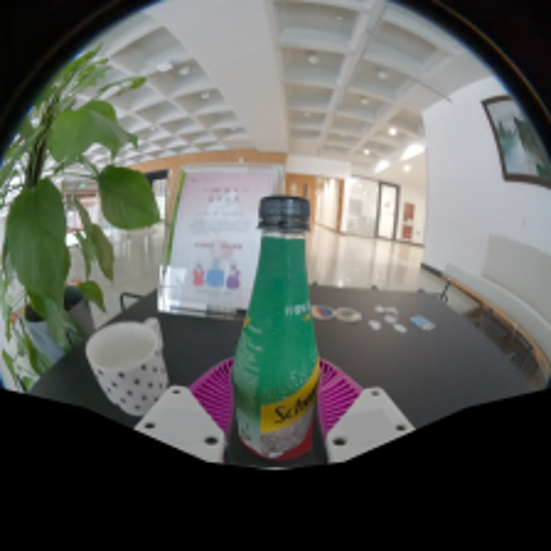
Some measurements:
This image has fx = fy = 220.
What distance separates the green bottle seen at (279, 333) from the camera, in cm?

10.2

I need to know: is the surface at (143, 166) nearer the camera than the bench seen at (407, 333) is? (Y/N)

N.

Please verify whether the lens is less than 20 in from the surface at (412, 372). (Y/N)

Y.

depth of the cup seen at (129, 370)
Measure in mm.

143

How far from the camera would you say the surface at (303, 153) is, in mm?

6329

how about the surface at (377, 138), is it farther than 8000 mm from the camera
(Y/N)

N.

